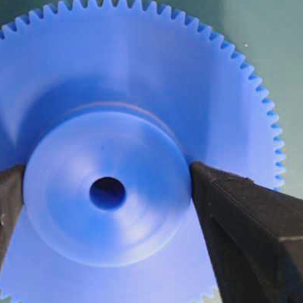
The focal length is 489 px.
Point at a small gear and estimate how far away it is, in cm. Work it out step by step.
Position in the image: (106, 196)
Opposite edges: (21, 16), (200, 298)
Size in the image = √((200 − 21)² + (298 − 16)²) = 334 px
True size ≈ 12.9 cm
Distance from the camera = focal length × true size ÷ size in the image = 489 × 12.9 ÷ 334 = 18.9 cm
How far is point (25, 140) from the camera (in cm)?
17.1
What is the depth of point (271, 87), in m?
0.187
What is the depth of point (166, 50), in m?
0.166
